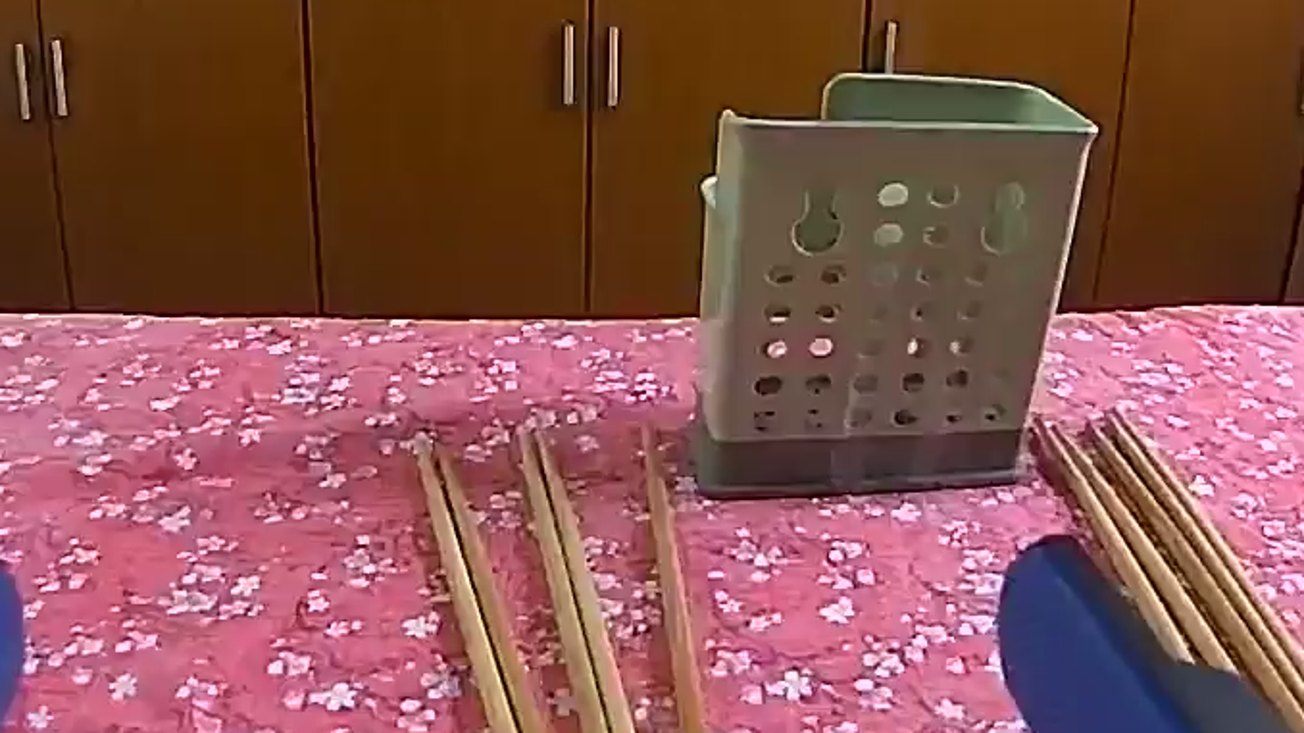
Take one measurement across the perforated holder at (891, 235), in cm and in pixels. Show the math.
Real size ≈ 15.3 cm
Edges: (885, 489), (903, 76)
Size in pixels = sqrt((903 - 885)^2 + (489 - 76)^2) = 413 px
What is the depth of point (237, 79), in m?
1.543
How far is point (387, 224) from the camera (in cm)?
161.4
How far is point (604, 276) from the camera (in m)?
1.644
